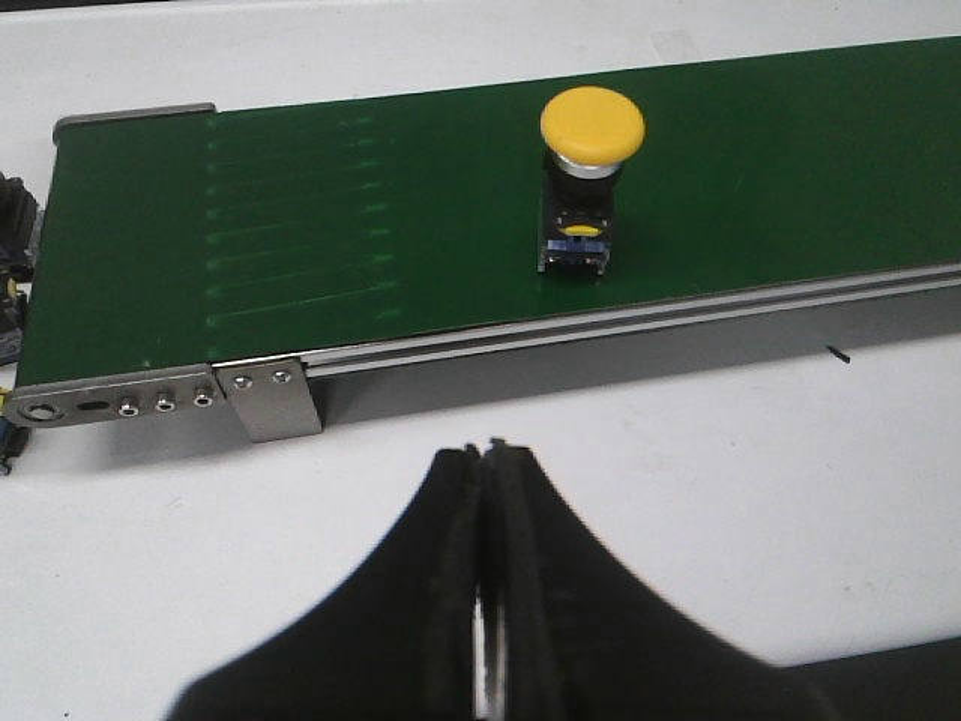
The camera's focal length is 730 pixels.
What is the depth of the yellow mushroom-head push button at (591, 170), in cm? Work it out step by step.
Physical size ≈ 7.4 cm
Opposite edges: (590, 267), (593, 86)
Size in pixels = √((593 − 590)² + (267 − 86)²) = 181 px
Distance = focal length × physical size / size in pixels = 730 × 7.4 / 181 = 29.8 cm
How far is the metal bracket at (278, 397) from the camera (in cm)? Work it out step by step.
Physical size ≈ 3.4 cm
Opposite edges: (230, 405), (309, 393)
Size in pixels = √((309 − 230)² + (405 − 393)²) = 80 px
Distance = focal length × physical size / size in pixels = 730 × 3.4 / 80 = 31.0 cm
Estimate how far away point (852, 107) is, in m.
0.391
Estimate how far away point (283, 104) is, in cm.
48.2
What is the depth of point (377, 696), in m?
0.058
